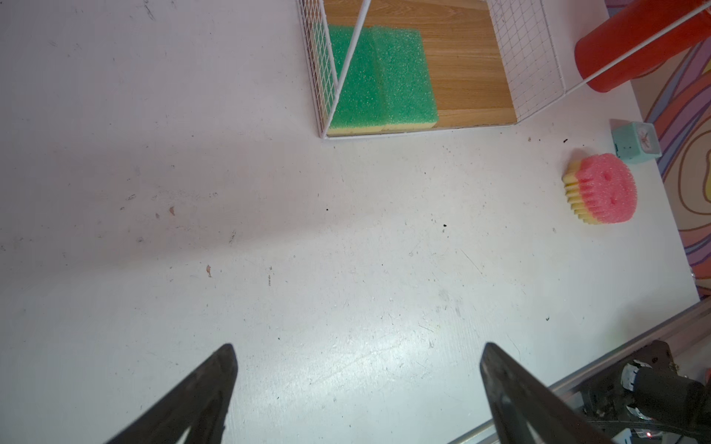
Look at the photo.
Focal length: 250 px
Seen from the camera, of the spot at pixel [147, 93] and the spot at pixel [615, 144] the further one is the spot at pixel [615, 144].
The offset in depth of the spot at pixel [616, 207] relative to the spot at pixel [107, 241] is 5.6 in.
The spot at pixel [353, 225] is at a depth of 11.2 in.
The spot at pixel [440, 329] appears at a camera distance of 11.7 in.
The spot at pixel [341, 102] appears at a camera distance of 10.5 in.
distance from the spot at pixel [440, 329] to the spot at pixel [616, 207] is roughly 12.6 in
